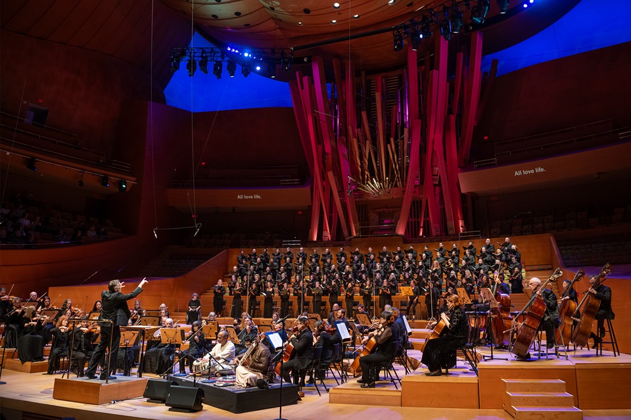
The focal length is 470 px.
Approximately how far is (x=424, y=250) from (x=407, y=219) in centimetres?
484

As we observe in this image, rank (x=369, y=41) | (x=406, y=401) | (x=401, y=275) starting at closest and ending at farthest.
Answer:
(x=406, y=401) < (x=401, y=275) < (x=369, y=41)

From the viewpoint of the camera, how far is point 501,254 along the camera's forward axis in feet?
39.2

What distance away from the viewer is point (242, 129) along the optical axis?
21.9 meters

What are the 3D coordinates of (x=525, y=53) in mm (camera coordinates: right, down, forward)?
(8585, -6395, 19234)

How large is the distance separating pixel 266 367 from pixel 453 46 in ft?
52.8

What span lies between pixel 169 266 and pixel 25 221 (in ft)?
17.3

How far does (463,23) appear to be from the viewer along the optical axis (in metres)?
16.9

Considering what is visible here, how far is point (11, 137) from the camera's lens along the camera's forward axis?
1523 centimetres

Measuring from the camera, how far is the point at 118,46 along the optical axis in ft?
61.3

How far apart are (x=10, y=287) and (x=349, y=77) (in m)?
13.4

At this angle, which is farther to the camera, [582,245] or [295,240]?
[295,240]

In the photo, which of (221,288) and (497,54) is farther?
(497,54)

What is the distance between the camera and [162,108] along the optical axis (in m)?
20.2

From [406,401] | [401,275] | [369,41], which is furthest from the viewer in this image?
[369,41]

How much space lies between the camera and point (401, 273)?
44.7 feet

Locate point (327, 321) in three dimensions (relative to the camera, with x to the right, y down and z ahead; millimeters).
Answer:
(223, 2163, 9109)

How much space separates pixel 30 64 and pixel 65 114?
2045 millimetres

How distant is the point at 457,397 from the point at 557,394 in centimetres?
112

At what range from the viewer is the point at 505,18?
55.7ft

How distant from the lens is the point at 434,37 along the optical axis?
17375mm

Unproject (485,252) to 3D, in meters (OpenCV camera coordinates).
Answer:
(4.49, 1.13, 12.44)

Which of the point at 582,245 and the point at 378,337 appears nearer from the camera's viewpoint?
the point at 378,337
